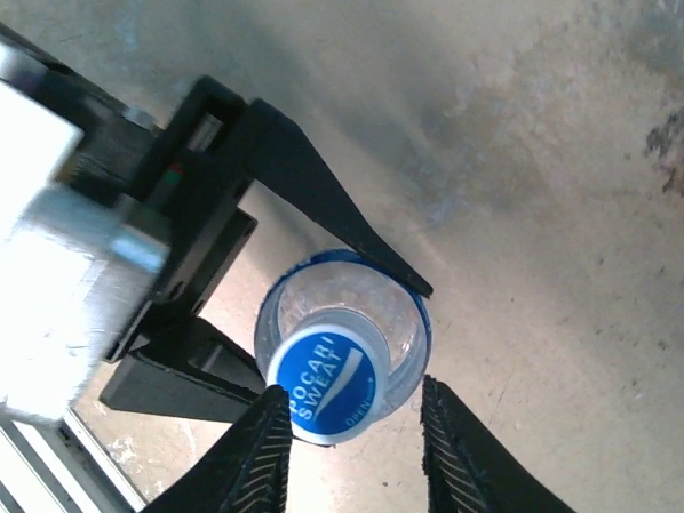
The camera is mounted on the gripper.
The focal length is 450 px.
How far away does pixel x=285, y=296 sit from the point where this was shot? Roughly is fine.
15 cm
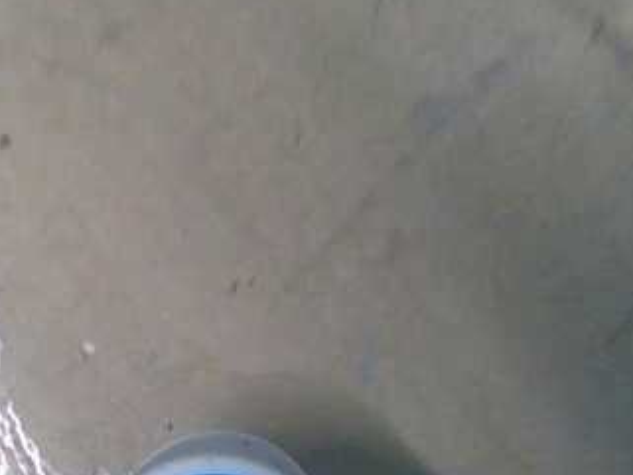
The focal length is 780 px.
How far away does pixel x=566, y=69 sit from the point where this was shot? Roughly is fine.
14 cm
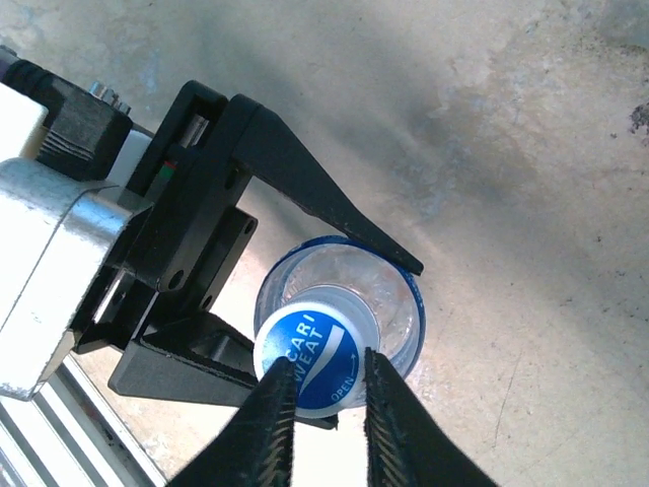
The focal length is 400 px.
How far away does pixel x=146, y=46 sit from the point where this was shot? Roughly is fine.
29 cm
